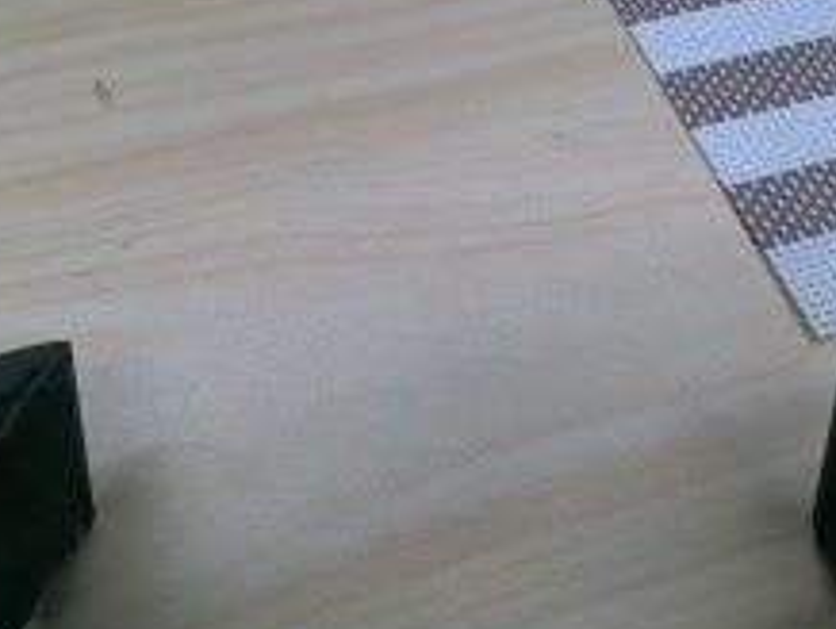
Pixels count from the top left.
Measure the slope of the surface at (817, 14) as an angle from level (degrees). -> Approx. 0 deg
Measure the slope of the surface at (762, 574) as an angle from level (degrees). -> Approx. 0 deg
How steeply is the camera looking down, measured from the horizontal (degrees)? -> Approx. 61 deg
